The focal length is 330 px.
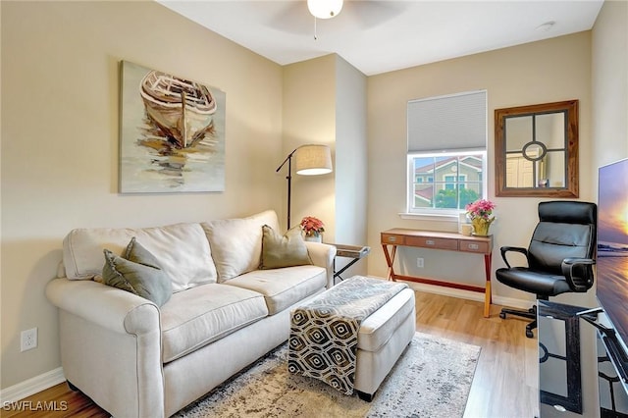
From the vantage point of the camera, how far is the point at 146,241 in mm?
2242

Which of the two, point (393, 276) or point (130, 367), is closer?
point (130, 367)

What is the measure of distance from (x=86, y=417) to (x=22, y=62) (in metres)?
2.01

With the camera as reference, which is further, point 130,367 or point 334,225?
point 334,225

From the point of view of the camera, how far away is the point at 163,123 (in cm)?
261

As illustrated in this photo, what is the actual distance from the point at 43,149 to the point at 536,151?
4.06m

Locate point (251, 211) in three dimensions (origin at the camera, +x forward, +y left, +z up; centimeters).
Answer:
(356, 67, -3)

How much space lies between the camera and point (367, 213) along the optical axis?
4.30 metres

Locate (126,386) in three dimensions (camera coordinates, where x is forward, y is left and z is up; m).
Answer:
(1.55, 0.89, -0.83)

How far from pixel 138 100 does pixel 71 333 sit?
161 centimetres

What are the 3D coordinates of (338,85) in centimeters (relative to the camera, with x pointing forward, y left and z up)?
(360, -26, 134)

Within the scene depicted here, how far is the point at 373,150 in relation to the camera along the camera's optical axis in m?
4.26

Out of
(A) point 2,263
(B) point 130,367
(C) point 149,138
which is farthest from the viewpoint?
(C) point 149,138

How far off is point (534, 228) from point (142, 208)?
3.61 meters

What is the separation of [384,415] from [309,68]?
3.37 meters

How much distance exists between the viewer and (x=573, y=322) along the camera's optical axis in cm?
183

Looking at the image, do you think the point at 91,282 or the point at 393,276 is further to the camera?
the point at 393,276

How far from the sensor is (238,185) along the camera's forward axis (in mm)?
3385

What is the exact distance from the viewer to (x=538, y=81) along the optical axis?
3252 mm

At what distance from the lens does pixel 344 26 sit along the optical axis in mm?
2955

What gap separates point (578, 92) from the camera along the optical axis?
3.08 metres

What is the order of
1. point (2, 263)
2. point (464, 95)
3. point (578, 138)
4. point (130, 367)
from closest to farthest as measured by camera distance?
point (130, 367), point (2, 263), point (578, 138), point (464, 95)

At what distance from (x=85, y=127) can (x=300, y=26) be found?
6.38ft
